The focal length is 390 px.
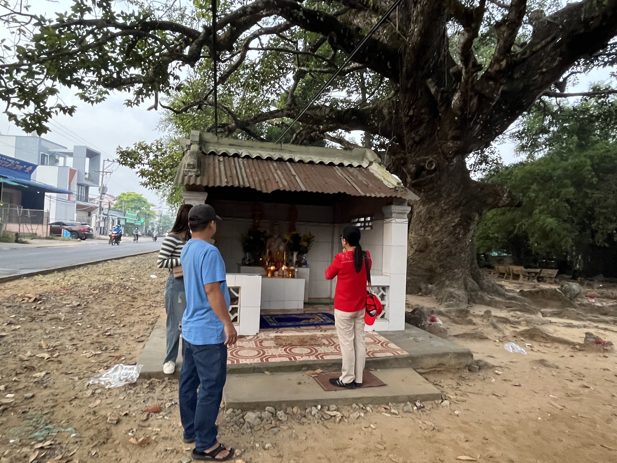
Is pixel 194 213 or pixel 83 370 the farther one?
pixel 83 370

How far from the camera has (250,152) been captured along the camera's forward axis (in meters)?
7.30

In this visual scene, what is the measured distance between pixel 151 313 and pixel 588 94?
13.9 metres

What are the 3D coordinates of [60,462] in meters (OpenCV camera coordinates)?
(-1.87, 1.75, 2.94)

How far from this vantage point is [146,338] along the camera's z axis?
6.54 metres

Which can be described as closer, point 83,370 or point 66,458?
point 66,458

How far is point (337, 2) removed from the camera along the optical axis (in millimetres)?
9484

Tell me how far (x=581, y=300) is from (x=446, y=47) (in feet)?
30.9

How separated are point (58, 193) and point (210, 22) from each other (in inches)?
1355

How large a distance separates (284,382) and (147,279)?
1049cm

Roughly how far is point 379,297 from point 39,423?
4725 millimetres

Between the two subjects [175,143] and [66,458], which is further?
[175,143]

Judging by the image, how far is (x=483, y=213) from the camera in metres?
11.1

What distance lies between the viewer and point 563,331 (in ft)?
28.1

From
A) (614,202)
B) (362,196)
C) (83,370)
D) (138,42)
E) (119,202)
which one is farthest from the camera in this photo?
(119,202)

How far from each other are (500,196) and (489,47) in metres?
8.51

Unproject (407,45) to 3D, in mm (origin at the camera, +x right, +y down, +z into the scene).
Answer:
(2317, -4328, 9031)

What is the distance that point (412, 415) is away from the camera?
157 inches

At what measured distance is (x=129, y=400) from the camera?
4.03 meters

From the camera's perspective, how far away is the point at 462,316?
8781 mm

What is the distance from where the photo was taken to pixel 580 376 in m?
5.62

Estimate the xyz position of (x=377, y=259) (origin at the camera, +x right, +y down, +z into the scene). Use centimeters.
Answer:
(129, 52, 725)

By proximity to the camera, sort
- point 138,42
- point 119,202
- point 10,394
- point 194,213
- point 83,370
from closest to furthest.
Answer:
1. point 194,213
2. point 10,394
3. point 83,370
4. point 138,42
5. point 119,202
